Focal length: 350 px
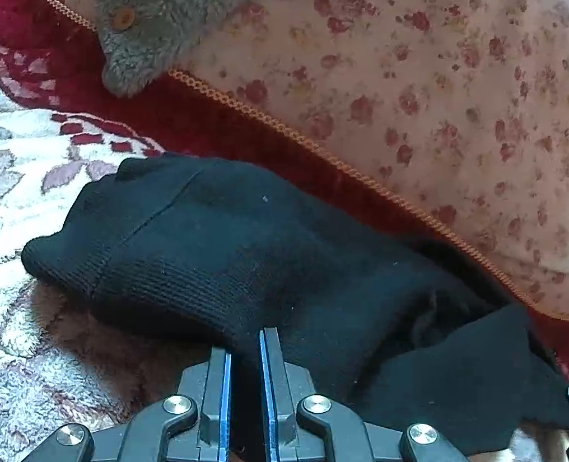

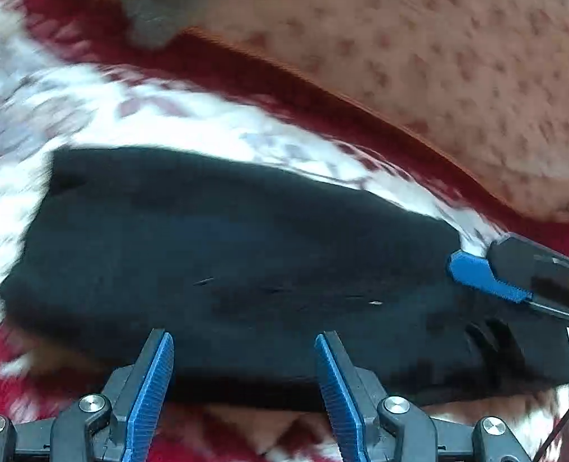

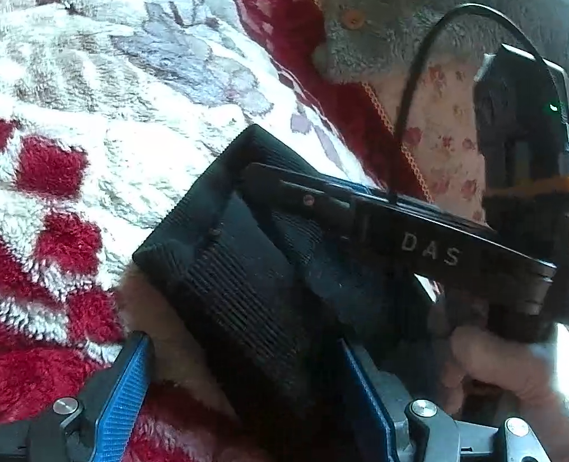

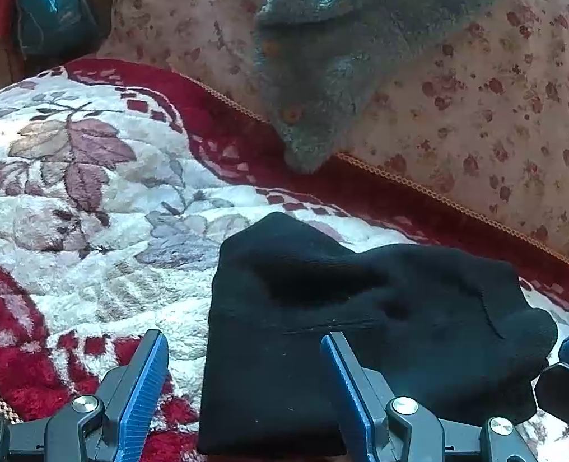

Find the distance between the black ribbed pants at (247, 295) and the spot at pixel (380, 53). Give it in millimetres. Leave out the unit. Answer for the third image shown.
373
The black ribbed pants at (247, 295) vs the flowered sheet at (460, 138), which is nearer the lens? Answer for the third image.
black ribbed pants
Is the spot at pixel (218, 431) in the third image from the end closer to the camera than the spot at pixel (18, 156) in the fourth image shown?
yes
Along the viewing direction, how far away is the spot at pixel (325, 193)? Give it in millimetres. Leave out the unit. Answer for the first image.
359
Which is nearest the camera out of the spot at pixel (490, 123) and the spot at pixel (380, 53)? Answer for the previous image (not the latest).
spot at pixel (490, 123)
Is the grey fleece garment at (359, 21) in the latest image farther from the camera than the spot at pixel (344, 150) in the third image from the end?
yes
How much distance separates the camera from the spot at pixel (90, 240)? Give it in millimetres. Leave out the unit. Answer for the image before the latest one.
110
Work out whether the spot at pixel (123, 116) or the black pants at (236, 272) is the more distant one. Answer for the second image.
spot at pixel (123, 116)
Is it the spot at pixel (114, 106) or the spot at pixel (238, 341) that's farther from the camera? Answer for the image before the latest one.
spot at pixel (114, 106)
